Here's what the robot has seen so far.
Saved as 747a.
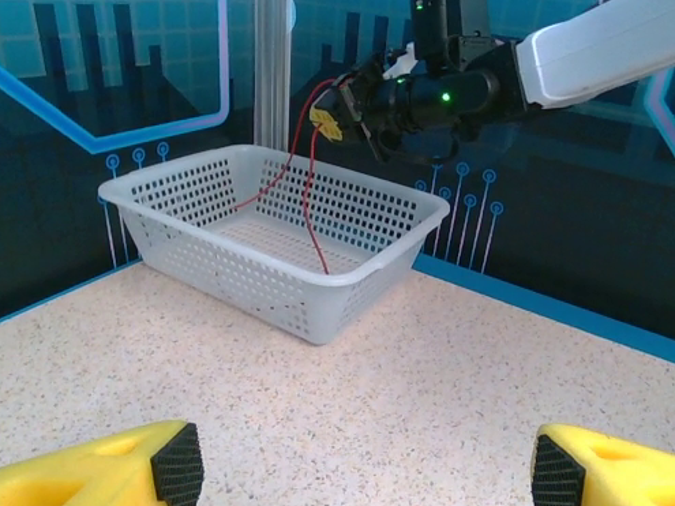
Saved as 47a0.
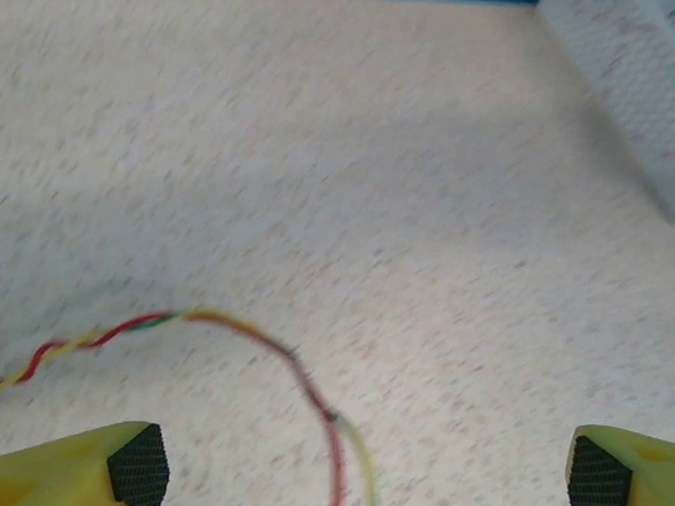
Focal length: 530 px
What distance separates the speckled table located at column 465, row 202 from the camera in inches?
15.3 inches

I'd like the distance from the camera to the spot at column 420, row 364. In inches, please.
12.3 inches

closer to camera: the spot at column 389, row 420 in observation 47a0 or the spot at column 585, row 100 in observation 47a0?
The spot at column 389, row 420 in observation 47a0

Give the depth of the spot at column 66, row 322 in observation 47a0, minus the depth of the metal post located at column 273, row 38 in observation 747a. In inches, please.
-19.2 inches

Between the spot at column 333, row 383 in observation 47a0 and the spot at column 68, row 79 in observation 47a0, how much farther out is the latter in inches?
2.0 inches

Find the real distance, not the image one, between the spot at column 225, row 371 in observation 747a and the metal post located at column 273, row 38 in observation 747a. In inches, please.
19.1 inches

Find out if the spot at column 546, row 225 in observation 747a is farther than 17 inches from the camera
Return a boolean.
True

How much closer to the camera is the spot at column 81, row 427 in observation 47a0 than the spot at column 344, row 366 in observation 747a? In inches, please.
10.7 inches

